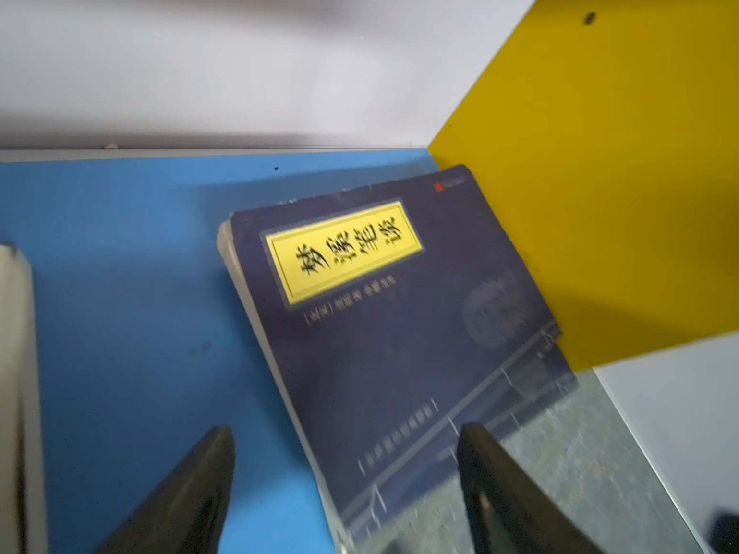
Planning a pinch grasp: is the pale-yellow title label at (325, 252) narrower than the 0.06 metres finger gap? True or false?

true

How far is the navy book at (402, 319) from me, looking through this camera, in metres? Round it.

I'd estimate 0.16 metres.

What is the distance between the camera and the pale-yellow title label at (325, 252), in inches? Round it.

About 6 inches.

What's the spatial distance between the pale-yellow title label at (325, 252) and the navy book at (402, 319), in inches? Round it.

Looks like 2 inches.

